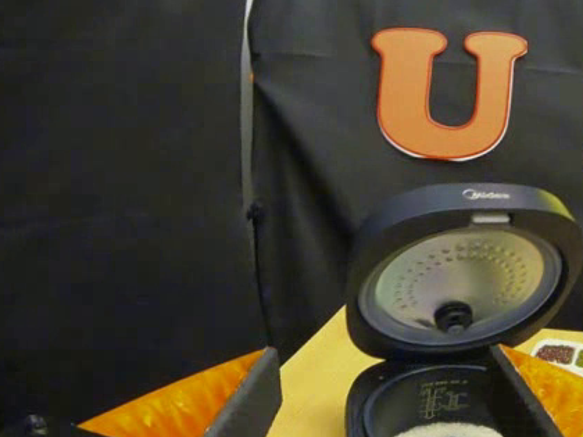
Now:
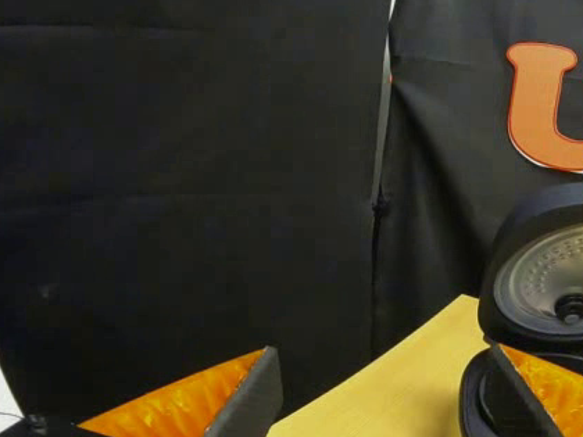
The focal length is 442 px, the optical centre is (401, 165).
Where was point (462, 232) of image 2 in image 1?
[342, 234]
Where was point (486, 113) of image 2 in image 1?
[354, 105]
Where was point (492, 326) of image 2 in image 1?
[366, 343]
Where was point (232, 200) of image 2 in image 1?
[96, 223]
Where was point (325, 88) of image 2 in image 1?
[181, 93]
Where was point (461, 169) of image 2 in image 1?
[333, 167]
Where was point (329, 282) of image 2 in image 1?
[215, 298]
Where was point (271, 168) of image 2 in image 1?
[132, 184]
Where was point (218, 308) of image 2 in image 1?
[105, 338]
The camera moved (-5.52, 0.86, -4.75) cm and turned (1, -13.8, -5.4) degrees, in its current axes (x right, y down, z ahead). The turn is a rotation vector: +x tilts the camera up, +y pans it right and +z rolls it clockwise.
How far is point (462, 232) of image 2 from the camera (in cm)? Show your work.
In image 1: (342, 234)
Lens distortion: too large to triangulate
Depth by eye ≈ 102.8 cm
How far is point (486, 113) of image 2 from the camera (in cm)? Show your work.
In image 1: (354, 105)
Lens distortion: too large to triangulate
Depth by eye ≈ 98.1 cm
